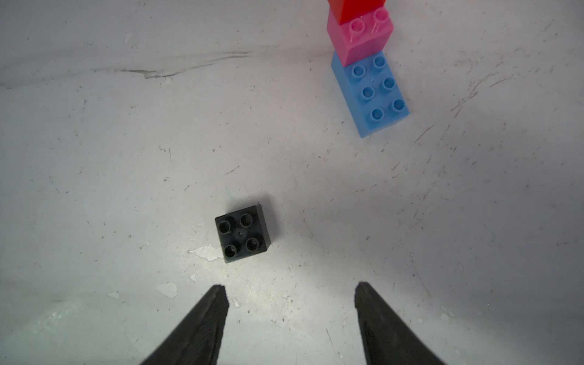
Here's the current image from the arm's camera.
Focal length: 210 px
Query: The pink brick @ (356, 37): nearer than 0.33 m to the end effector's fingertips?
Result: yes
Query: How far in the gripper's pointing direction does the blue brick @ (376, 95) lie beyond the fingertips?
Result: 0.099 m
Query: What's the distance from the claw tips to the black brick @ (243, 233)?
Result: 0.064 m
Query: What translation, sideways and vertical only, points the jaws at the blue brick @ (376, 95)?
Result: 0.064 m right; 0.072 m up
